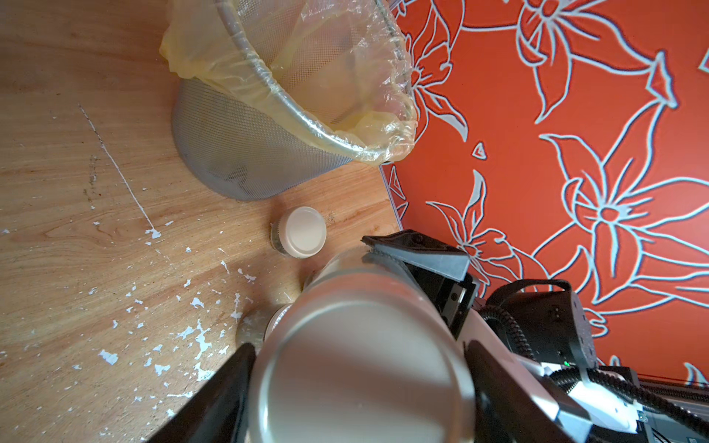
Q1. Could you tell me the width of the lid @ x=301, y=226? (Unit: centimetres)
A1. 8.2 centimetres

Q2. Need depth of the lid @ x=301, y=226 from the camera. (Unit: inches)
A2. 16.4 inches

